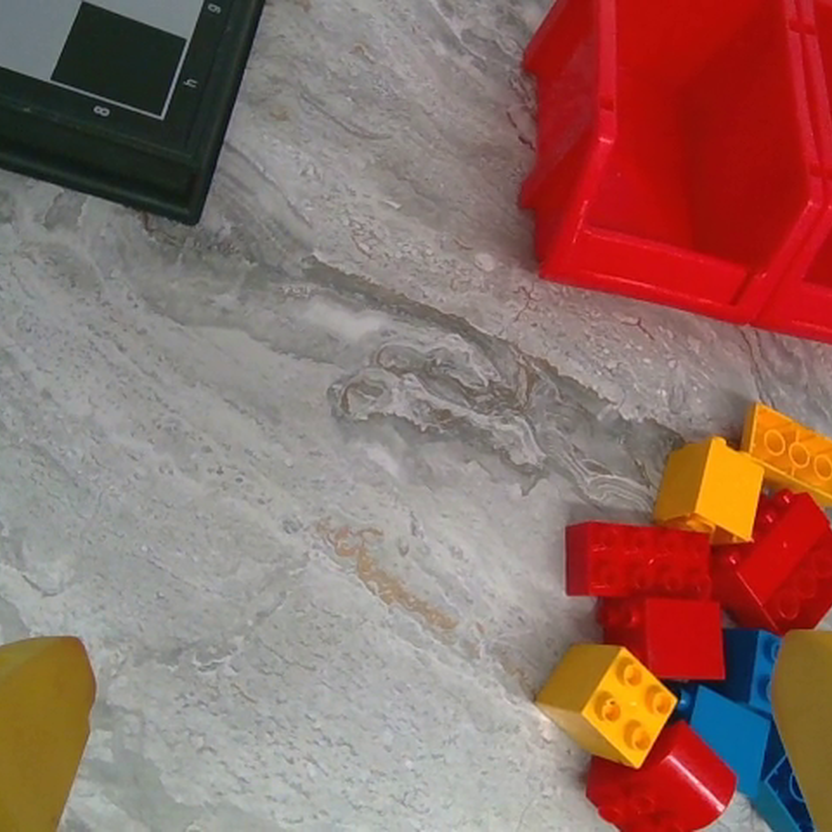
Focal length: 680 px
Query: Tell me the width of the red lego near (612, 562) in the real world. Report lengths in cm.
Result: Somewhere near 2.8 cm.
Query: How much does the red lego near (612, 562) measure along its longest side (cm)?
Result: Probably 6.4 cm.
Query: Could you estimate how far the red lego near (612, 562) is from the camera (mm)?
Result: 294 mm.
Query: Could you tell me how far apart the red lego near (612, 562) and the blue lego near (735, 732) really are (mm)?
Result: Best guess: 83 mm.
